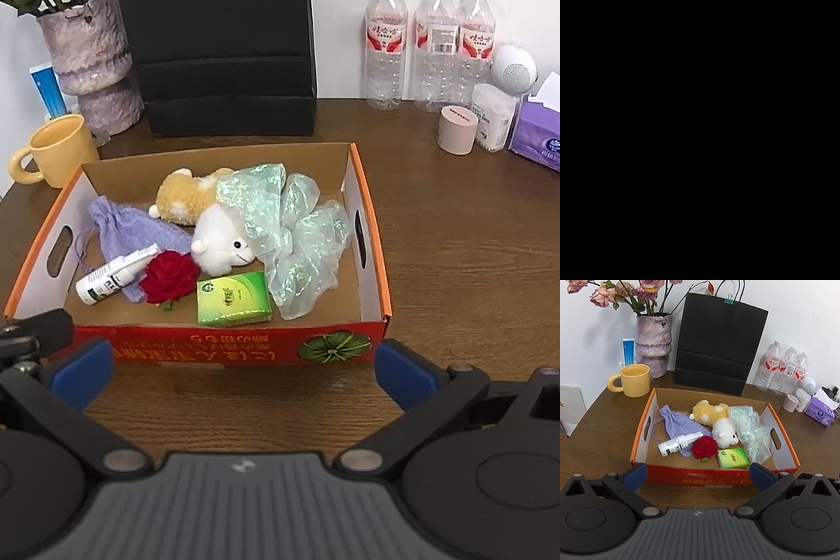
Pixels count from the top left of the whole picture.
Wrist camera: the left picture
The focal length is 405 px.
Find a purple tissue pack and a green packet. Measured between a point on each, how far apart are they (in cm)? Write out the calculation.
Purple tissue pack: pixel (554, 145), depth: about 43.0 cm
Green packet: pixel (233, 299), depth: about 36.3 cm
Offset across the image: about 48.5 cm
Depth offset = 43.0 - 36.3 = 6.7 cm
Straight-line distance = sqrt(offset across the image^2 + depth offset^2) = sqrt(48.5^2 + 6.7^2) = 49.0 cm
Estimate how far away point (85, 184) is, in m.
0.47
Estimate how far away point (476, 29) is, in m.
0.46
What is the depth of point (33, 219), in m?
0.53
